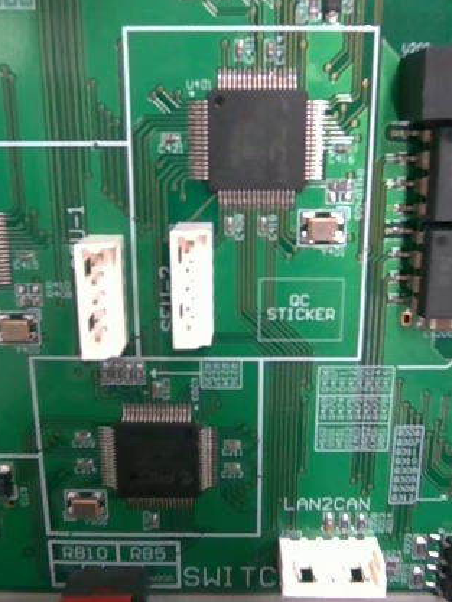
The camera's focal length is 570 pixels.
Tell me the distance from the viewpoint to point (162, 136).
About 16.8 cm

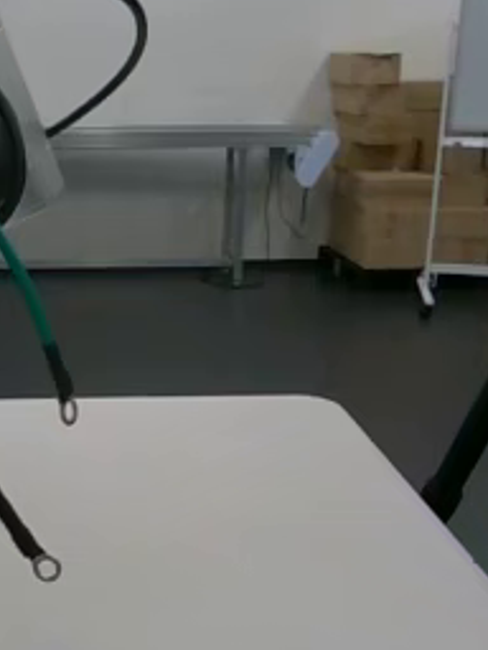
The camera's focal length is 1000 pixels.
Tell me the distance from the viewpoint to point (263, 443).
About 114.6 cm

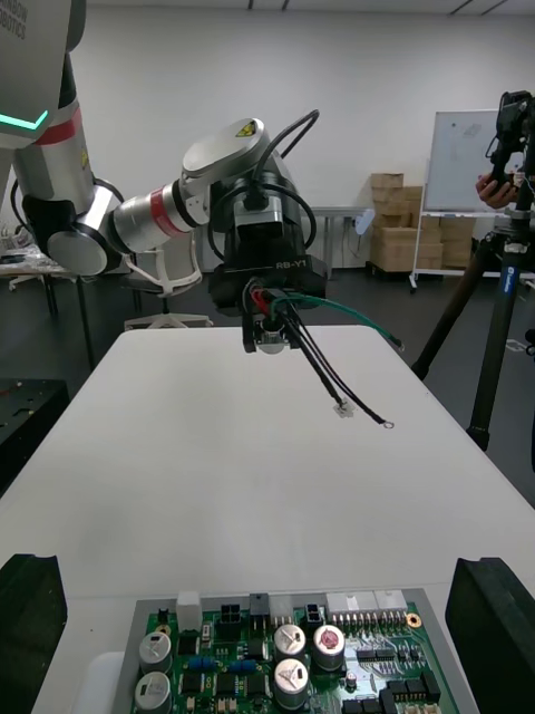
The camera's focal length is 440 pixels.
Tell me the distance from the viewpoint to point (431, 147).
About 409.8 cm

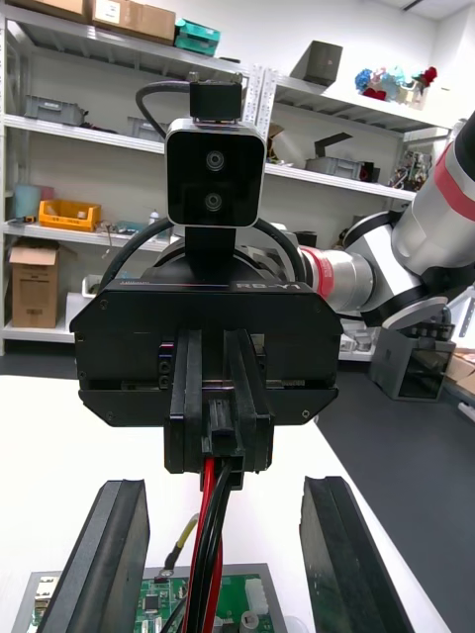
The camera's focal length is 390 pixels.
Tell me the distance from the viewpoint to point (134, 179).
About 268.1 cm

